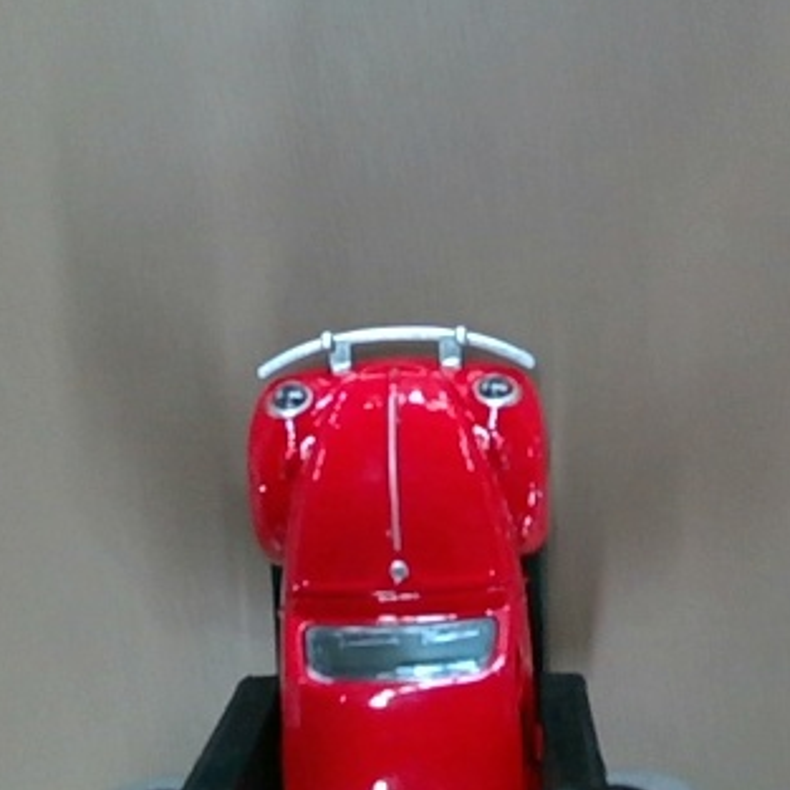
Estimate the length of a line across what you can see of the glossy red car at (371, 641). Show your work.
True span ≈ 3.6 cm
Opposite edges: (281, 641), (533, 641)
Span in pixels = 533 − 281 = 252 px
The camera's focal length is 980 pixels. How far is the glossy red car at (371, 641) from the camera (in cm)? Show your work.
Depth = focal length × true span ÷ span in pixels = 980 × 3.6 ÷ 252 = 14.0 cm
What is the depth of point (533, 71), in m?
0.156
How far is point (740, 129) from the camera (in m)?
0.158
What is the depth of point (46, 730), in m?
0.165
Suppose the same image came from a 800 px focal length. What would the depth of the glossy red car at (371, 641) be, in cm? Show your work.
Depth = focal length × true span ÷ span in pixels = 800 × 3.6 ÷ 252 = 11.4 cm
